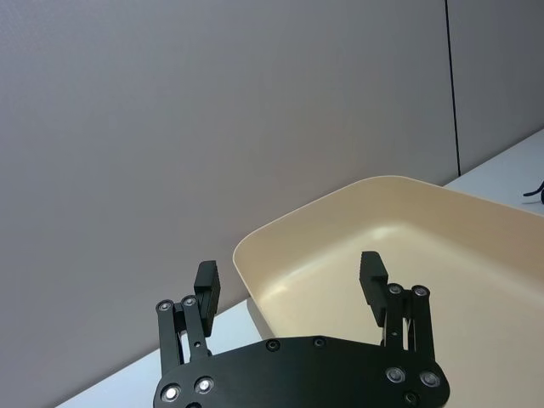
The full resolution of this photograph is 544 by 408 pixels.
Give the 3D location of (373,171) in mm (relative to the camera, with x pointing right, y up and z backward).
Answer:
(143, 48, -469)

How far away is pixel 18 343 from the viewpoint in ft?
1.026

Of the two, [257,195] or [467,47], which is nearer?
[257,195]

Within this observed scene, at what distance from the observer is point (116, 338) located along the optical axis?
0.359 metres

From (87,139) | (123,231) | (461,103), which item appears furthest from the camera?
(461,103)

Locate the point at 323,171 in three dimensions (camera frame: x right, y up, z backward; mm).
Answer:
(66, 44, -426)

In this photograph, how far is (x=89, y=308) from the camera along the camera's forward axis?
336 millimetres

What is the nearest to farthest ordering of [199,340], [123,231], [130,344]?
[199,340] < [123,231] < [130,344]

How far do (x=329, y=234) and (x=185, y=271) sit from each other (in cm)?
18.6

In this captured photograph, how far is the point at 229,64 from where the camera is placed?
0.331m

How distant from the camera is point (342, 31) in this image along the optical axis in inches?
14.96

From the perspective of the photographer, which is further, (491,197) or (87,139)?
(491,197)

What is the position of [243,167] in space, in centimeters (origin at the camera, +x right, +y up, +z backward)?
(-3.1, 4.3, -37.2)

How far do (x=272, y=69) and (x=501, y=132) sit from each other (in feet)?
1.526

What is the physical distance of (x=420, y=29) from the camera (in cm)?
43.3

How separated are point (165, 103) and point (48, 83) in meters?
0.093

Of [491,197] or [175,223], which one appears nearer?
[175,223]

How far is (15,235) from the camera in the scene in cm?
28.6

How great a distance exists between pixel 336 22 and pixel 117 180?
0.950 feet

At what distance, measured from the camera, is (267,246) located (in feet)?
1.307

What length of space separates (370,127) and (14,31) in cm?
37.7

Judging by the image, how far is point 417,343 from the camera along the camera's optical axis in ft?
0.434

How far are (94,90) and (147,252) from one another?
0.163 metres
